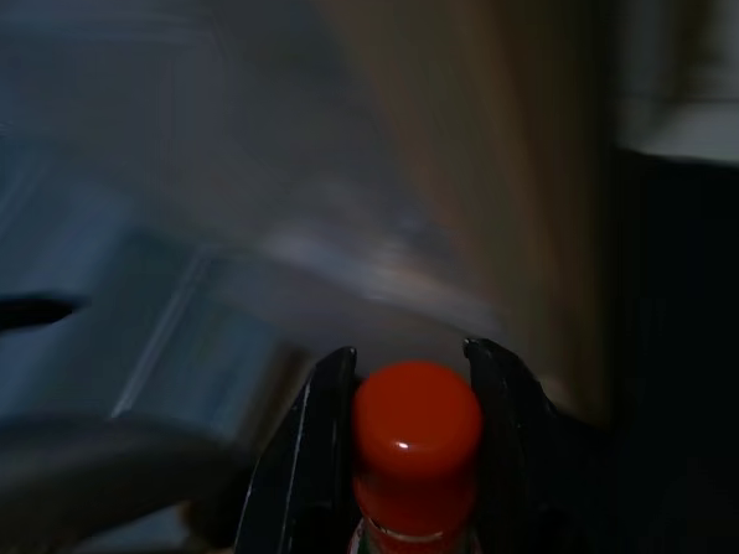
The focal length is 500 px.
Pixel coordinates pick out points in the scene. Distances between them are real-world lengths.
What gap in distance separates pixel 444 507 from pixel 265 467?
0.030m

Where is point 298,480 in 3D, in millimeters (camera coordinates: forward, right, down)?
(69, -10, 28)

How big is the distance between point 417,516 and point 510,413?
2.3cm

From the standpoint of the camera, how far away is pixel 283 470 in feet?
0.232

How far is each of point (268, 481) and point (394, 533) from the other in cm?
2.8

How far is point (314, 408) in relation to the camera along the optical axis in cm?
7.9

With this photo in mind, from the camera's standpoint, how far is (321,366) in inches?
3.51

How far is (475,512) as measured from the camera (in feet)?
0.287

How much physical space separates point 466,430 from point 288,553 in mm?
31

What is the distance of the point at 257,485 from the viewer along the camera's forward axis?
71 mm

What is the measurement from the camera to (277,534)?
2.53 inches

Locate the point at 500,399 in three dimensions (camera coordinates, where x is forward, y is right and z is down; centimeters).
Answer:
(8.1, 2.1, 2.0)

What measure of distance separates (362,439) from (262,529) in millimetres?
20

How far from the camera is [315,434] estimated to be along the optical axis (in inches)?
2.94

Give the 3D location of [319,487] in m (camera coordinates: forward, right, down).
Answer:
(0.068, -0.007, 0.029)

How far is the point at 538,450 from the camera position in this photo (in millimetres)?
71

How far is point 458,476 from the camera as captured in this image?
77 millimetres
